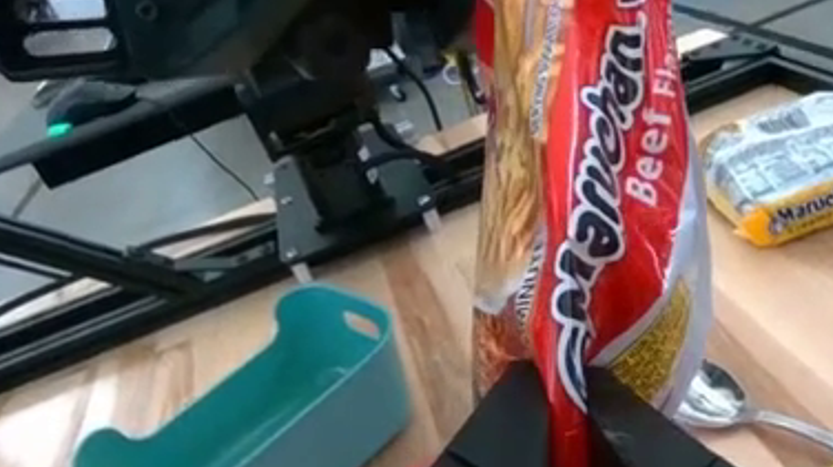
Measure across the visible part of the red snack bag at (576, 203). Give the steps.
Real span ≈ 3.6 cm
Opposite edges: (484, 203), (703, 203)
Span in pixels = 703 − 484 = 219 px
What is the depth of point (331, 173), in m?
0.543
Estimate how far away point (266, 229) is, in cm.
60.5
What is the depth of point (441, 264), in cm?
51.4
